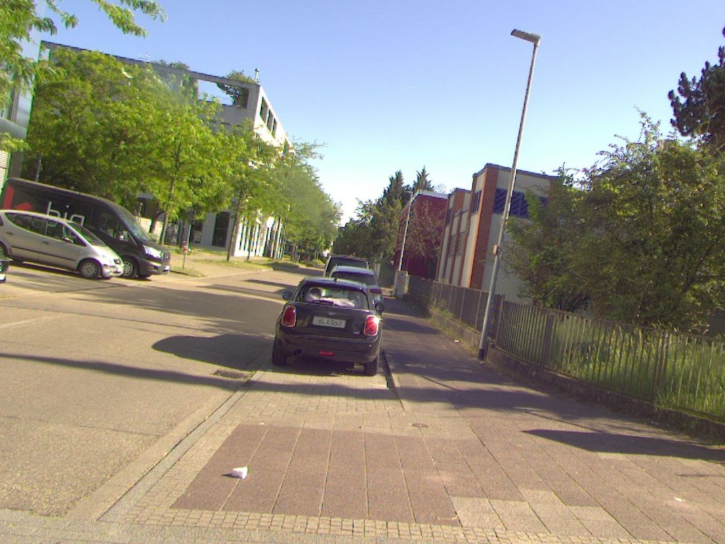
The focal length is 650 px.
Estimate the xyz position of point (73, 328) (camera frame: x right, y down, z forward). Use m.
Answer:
(-4.61, 0.89, 11.26)

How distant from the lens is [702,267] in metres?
14.4

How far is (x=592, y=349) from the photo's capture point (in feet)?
33.2

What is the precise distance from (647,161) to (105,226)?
18.6 m

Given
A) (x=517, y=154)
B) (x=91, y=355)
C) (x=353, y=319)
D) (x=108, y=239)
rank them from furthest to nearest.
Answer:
(x=108, y=239), (x=517, y=154), (x=353, y=319), (x=91, y=355)

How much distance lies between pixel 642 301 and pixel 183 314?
10.6 meters

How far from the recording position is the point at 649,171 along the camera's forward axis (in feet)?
42.6

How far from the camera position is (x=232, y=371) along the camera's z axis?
32.5ft

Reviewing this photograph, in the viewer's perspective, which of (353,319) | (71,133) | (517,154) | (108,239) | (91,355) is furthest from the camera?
(71,133)

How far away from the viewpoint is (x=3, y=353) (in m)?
8.54

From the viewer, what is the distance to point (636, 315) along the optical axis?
14.2 meters

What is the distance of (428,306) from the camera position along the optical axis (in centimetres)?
2662

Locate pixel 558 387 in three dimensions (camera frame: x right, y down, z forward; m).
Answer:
(3.29, 1.86, 10.46)

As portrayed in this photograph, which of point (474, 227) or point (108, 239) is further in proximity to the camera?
point (474, 227)

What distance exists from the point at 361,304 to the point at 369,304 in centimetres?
23

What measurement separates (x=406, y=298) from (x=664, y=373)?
27.4m

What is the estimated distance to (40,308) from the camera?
13.3 metres

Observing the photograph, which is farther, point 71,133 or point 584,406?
point 71,133

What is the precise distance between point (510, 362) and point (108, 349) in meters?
6.97

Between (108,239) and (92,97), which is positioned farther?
(92,97)

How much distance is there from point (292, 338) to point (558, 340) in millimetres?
5148

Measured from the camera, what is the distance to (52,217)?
2149 cm

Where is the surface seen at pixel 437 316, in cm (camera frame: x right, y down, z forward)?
(272, 154, 2303)
